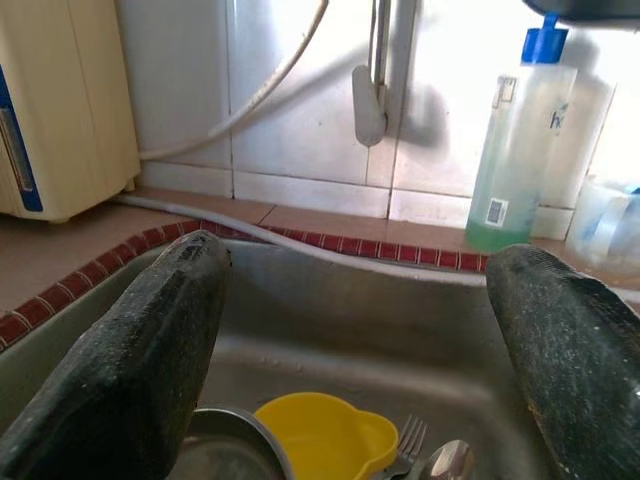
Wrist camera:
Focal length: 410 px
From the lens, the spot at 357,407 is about 40.2 centimetres away.
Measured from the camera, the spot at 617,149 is 39.1 centimetres away.
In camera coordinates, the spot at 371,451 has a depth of 31.5 centimetres.
